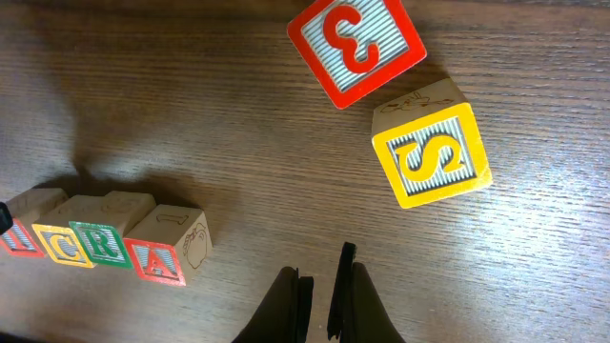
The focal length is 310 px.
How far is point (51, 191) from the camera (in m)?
0.191
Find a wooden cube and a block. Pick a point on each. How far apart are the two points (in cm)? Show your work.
Wooden cube: at (34, 201), depth: about 18.2 cm
Block: at (426, 137), depth: about 9.7 cm
Difference in the image plane: about 20.0 cm
Depth difference = 18.2 - 9.7 = 8.5 cm
Straight-line distance = sqrt(difference in the image plane^2 + depth difference^2) = sqrt(20.0^2 + 8.5^2) = 21.7 cm
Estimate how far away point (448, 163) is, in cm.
9.9
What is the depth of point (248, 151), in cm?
15.0
